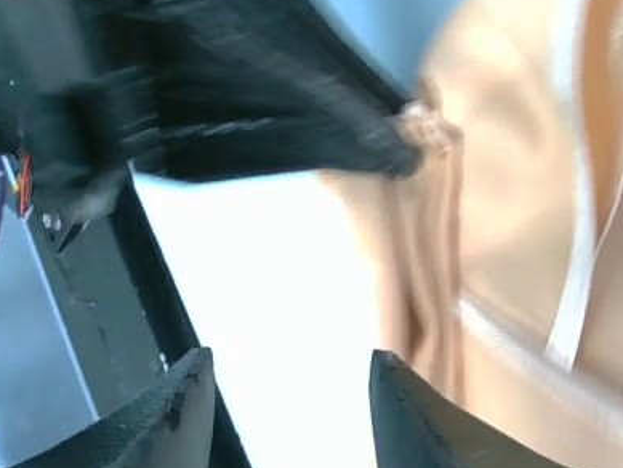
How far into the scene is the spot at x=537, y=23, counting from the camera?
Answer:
180 millimeters
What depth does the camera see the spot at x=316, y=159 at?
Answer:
202 millimeters
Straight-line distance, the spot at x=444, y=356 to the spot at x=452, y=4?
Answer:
113 millimeters
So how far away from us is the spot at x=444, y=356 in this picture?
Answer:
212 millimeters
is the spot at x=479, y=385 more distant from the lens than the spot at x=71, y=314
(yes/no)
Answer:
No
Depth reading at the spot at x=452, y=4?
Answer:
199 millimeters
